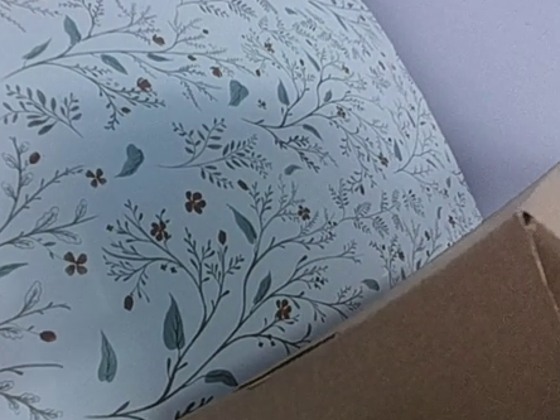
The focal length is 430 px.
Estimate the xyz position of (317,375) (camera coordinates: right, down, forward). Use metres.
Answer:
(0.012, 0.050, 0.124)

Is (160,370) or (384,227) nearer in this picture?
(160,370)

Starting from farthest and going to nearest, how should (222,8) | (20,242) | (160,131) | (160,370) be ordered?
1. (222,8)
2. (160,131)
3. (160,370)
4. (20,242)

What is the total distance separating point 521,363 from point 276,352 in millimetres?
223

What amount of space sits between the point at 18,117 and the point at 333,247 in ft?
0.85

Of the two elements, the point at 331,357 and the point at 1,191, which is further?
the point at 1,191

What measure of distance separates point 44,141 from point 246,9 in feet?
0.93

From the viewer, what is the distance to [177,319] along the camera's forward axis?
0.774 feet

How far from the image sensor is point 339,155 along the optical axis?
1.391 feet

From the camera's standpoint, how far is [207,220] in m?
0.28

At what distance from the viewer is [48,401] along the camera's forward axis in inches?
6.65

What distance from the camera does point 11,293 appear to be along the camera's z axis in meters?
0.18

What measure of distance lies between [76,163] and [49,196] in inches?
1.10

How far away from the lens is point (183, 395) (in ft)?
0.72

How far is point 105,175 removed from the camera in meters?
0.24

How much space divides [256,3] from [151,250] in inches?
12.85

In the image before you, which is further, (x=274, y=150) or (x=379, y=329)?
(x=274, y=150)

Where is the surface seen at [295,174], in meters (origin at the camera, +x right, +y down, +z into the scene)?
(0.013, -0.030, 0.363)

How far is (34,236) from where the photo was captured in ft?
0.64

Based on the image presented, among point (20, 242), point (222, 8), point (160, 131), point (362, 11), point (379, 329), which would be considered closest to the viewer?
point (379, 329)

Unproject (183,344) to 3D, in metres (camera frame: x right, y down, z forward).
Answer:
(-0.054, 0.077, 0.232)

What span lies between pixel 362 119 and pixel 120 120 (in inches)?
12.22

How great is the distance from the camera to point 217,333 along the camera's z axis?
25.1cm
